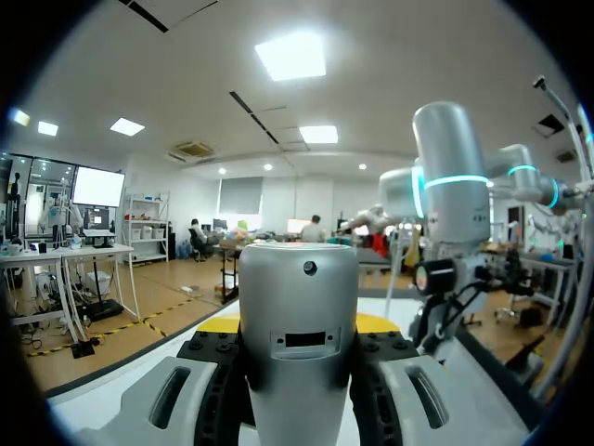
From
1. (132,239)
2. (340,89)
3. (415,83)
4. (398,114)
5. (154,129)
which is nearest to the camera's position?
(415,83)

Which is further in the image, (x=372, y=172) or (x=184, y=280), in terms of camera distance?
(x=372, y=172)

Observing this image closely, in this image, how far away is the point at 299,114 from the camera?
253.3 centimetres

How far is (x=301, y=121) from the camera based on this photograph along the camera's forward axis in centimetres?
272.3

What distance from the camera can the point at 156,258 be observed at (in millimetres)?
3660

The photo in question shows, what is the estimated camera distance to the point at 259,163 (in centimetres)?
440.2

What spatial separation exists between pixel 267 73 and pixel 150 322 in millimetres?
2859

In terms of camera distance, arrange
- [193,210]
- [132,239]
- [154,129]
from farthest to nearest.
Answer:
1. [193,210]
2. [132,239]
3. [154,129]

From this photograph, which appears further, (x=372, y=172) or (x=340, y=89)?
(x=372, y=172)

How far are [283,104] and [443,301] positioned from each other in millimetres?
2770

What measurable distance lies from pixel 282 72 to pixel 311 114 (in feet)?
3.400

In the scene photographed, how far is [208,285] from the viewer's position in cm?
282.0

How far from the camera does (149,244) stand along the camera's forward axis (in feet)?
12.310

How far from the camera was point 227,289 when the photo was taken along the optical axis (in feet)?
8.148

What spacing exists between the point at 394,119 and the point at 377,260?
85.23 inches

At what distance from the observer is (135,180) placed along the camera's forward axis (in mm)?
3281

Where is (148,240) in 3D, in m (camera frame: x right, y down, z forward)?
(-3.391, 0.231, 3.408)

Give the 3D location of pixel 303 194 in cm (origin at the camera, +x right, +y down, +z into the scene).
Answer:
(6.2, -92.0, 510.6)

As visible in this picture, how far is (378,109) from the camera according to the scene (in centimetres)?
218.2

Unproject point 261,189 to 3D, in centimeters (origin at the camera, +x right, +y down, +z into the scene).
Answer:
(-109.1, -110.1, 517.7)

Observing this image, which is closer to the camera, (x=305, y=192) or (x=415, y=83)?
(x=415, y=83)

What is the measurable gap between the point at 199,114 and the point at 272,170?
107.46 inches

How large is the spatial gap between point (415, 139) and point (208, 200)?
560.9 cm
